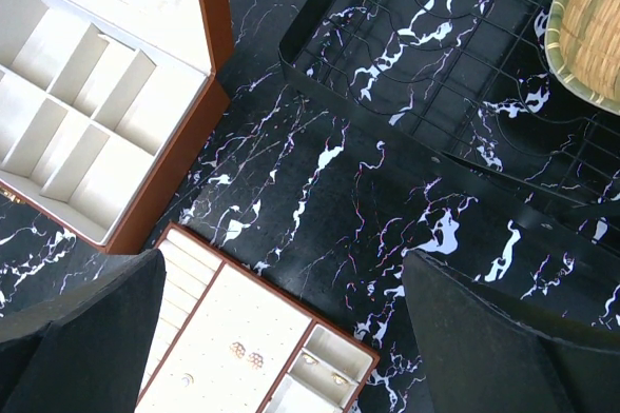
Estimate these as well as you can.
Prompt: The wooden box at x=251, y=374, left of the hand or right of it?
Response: left

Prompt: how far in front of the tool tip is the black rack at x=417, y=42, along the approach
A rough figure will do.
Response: Estimated 29 centimeters.

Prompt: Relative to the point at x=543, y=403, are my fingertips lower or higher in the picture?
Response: The fingertips are higher in the picture.

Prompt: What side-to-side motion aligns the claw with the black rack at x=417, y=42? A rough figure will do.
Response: It's 13 centimeters right.

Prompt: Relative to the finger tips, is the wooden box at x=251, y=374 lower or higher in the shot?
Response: The wooden box at x=251, y=374 is lower in the shot.

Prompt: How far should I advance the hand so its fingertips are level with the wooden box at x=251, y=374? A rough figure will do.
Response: Around 3 centimeters forward.

